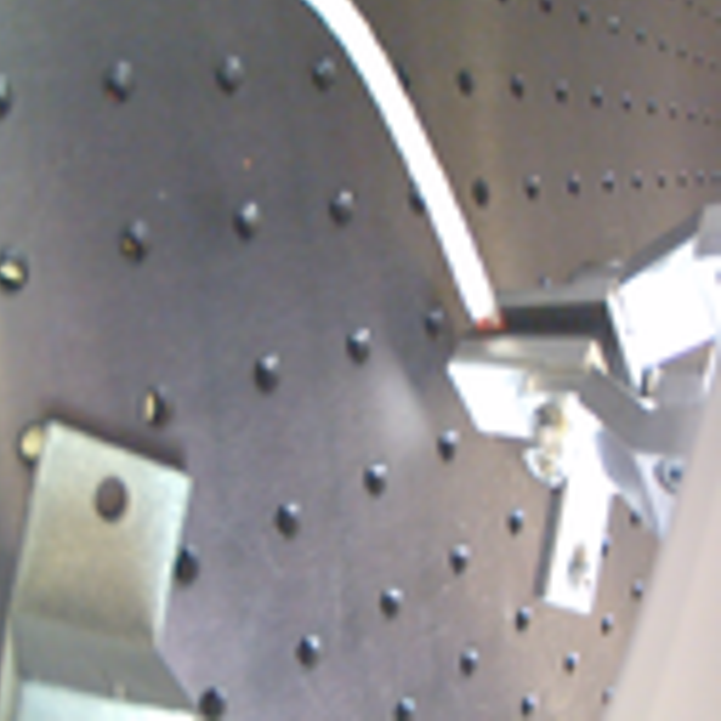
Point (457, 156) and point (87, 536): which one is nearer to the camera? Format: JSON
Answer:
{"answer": "point (87, 536)"}
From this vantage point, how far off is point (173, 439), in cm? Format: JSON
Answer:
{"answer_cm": 11.3}
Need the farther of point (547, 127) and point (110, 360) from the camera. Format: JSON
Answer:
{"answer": "point (547, 127)"}
